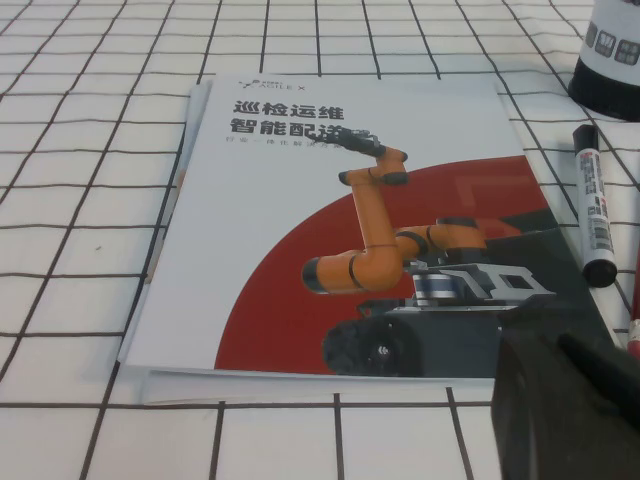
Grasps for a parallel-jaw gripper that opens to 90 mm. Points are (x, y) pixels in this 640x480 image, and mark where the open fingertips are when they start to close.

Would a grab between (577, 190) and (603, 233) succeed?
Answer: No

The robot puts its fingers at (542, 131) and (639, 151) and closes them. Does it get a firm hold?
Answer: No

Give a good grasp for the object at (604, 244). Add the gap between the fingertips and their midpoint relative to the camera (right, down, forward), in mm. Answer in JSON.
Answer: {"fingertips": [[556, 191], [621, 200]], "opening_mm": 36, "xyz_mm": [161, -30, 357]}

